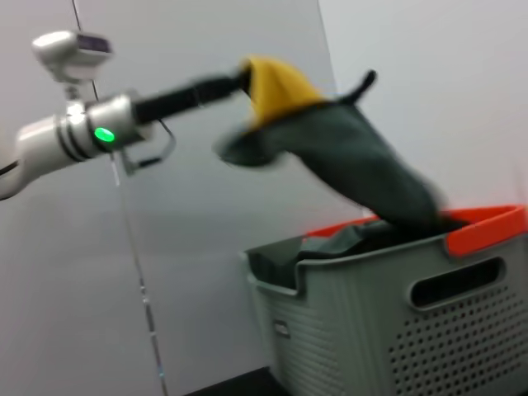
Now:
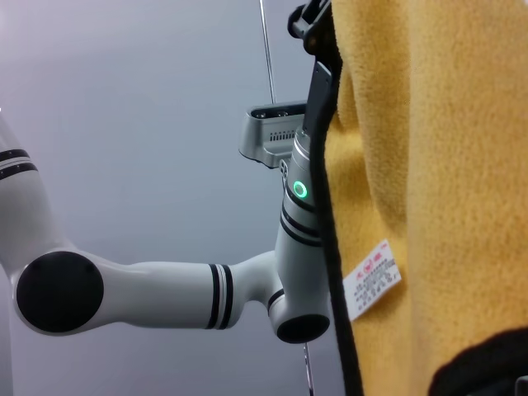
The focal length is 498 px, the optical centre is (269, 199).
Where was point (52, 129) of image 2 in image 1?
out of view
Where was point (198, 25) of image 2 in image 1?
out of view
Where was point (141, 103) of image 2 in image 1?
out of view
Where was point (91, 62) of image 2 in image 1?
out of view
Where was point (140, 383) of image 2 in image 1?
out of view
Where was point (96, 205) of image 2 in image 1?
out of view
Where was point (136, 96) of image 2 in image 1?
out of view
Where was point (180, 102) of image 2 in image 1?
out of view
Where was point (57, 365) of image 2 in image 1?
out of view
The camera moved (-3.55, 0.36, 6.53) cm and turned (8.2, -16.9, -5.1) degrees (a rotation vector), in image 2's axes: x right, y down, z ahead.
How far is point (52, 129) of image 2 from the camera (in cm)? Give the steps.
In image 1: out of view, so can't triangulate
Depth ≈ 72.5 cm
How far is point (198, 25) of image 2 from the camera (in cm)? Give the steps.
In image 1: out of view, so can't triangulate
Depth ≈ 76.5 cm
